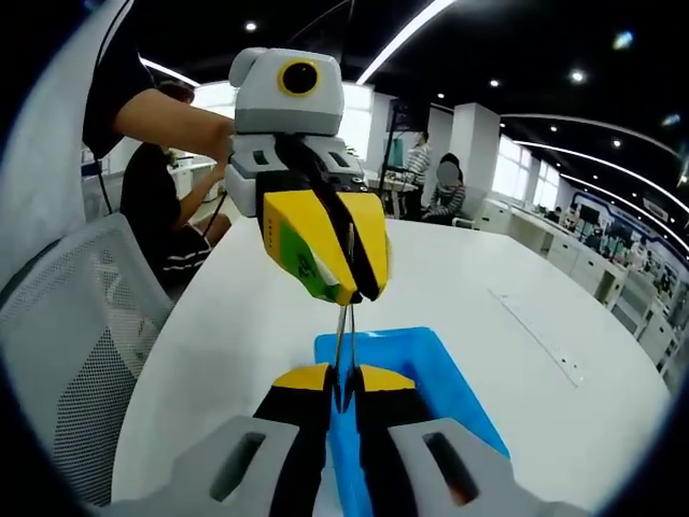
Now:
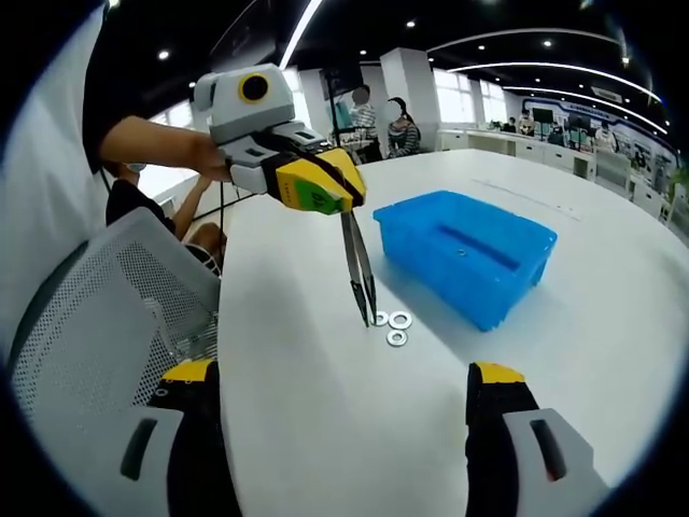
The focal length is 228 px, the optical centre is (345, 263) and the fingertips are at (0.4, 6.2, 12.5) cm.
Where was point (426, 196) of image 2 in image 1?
[404, 334]
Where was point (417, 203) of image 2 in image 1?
[386, 340]
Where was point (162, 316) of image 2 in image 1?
[108, 330]
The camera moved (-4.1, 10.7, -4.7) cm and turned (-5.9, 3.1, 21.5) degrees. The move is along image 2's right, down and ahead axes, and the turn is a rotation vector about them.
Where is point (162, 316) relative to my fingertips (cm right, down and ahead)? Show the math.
In image 1: (108, 330)
Lens distortion: too large to triangulate
Depth: about 19.5 cm
Right of the camera: about -21.3 cm
Down from the camera: about 6.1 cm
Offset = (right, down, depth) - fingertips = (-21.3, 6.1, 19.5) - (0.4, 6.2, 12.5) = (-21.7, -0.1, 7.0) cm
Is that point where the fingertips would close? no
